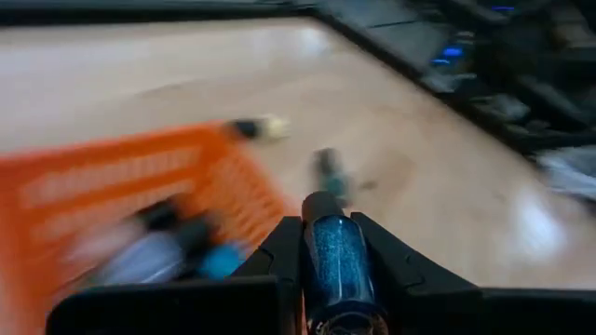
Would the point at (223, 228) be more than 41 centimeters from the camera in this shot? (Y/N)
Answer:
N.
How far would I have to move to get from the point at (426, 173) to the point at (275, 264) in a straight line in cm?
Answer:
34.3
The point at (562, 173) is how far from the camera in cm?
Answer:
49.9
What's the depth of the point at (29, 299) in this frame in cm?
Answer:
11.7
